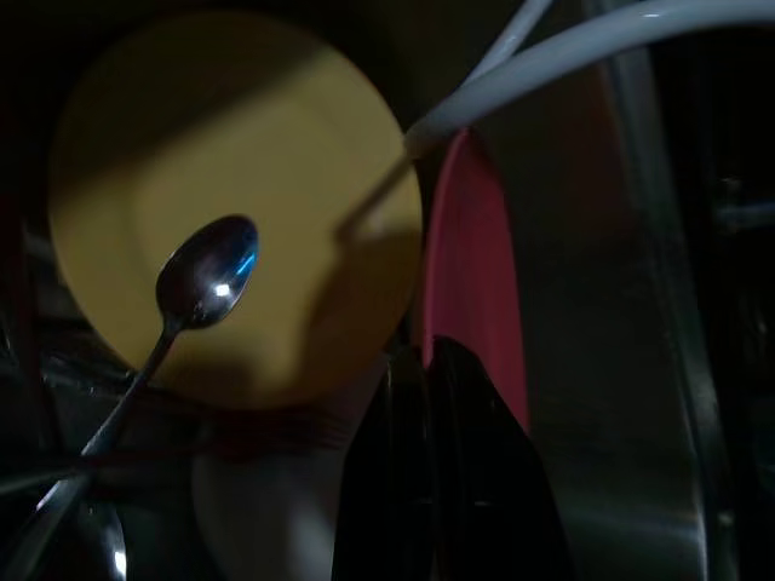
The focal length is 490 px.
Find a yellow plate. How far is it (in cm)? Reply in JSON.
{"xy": [229, 193], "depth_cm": 23.4}
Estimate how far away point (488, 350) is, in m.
0.200
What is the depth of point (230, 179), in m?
0.235
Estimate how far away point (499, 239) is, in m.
0.211
